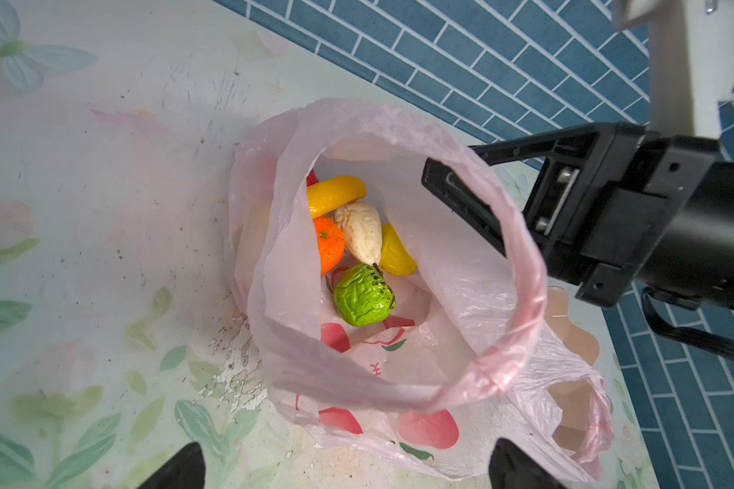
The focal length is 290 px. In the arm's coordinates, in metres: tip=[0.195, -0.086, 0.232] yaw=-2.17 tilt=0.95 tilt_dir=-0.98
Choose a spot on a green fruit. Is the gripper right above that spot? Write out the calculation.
Green fruit: at (364, 297)
Where the gripper would land: (234, 428)
Offset right in the image ≈ 0.106 m
Offset up in the image ≈ 0.117 m
Image right, in the arm's axes = (cos(yaw), sin(yaw)) = (cos(-2.17), sin(-2.17)) = (-0.564, -0.826)
Image up, in the arm's axes = (-sin(yaw), cos(yaw)) = (0.826, -0.564)
Move = offset right × image right + offset up × image up = 0.106 × (-0.564, -0.826) + 0.117 × (0.826, -0.564) = (0.037, -0.154) m
Target = tip + move = (0.195, -0.086) + (0.037, -0.154) = (0.232, -0.240) m
Length of the move = √(0.037² + (-0.154)²) = 0.158 m
Lined up (within 0.02 m)? 0.158 ≥ 0.02, so no
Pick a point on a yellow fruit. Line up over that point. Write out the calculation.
Yellow fruit: at (398, 264)
Where the gripper would land: (234, 428)
Offset right in the image ≈ 0.149 m
Offset up in the image ≈ 0.159 m
Image right, in the arm's axes = (cos(yaw), sin(yaw)) = (cos(-2.17), sin(-2.17)) = (-0.564, -0.826)
Image up, in the arm's axes = (-sin(yaw), cos(yaw)) = (0.826, -0.564)
Move = offset right × image right + offset up × image up = 0.149 × (-0.564, -0.826) + 0.159 × (0.826, -0.564) = (0.047, -0.213) m
Target = tip + move = (0.195, -0.086) + (0.047, -0.213) = (0.242, -0.299) m
Length of the move = √(0.047² + (-0.213)²) = 0.218 m
Already lined up (within 0.02 m)? 0.218 ≥ 0.02, so no
